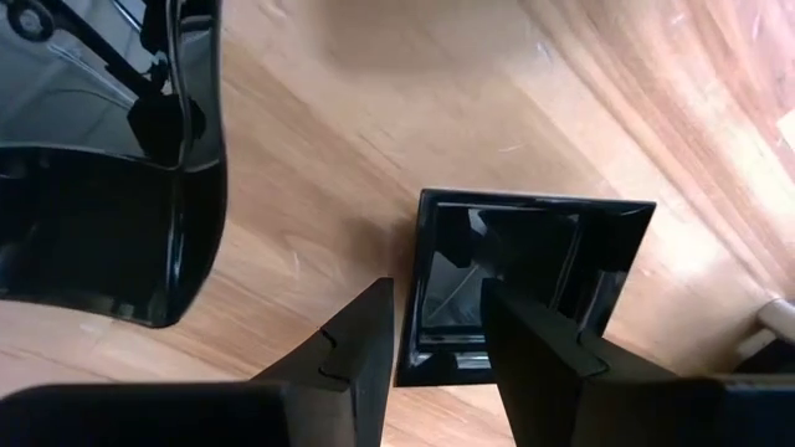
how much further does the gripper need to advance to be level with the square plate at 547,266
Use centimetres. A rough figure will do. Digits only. 2
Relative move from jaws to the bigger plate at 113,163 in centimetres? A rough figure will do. left 8, up 4, back 0
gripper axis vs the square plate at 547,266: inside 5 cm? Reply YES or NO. YES.
